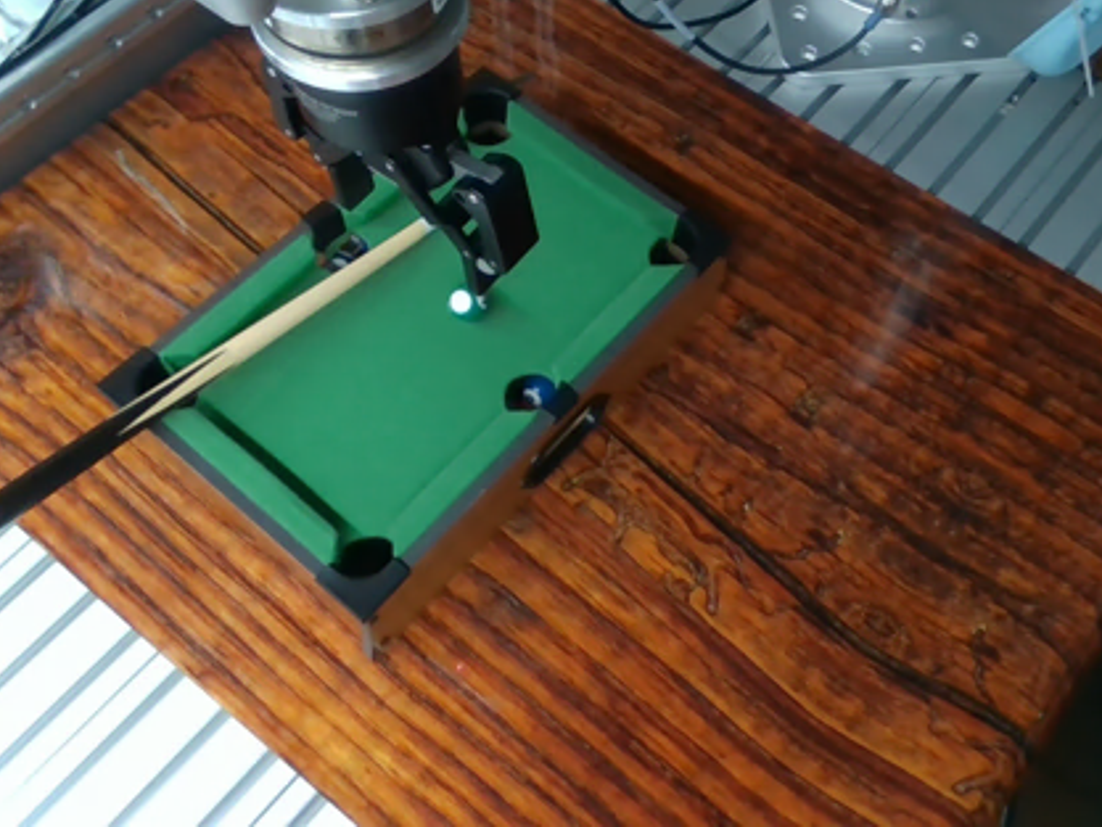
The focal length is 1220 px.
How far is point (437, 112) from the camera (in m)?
0.529
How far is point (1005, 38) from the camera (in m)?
0.904
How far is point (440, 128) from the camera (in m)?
0.537
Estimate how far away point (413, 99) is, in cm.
51.2
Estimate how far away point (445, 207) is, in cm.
57.5
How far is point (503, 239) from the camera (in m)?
0.581
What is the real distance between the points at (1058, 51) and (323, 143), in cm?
54.3
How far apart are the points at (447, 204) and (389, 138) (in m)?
0.058
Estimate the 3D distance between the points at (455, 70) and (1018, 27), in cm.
51.3
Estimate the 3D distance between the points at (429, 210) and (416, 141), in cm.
4.5
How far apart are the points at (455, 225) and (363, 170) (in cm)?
9.9
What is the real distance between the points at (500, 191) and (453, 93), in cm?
4.7
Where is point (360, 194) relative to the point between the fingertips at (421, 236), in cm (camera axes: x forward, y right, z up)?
1.1, -3.5, 2.4
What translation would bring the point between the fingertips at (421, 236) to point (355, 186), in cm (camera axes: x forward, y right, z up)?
0.3, -3.6, 2.7
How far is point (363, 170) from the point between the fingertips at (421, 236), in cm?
4.7
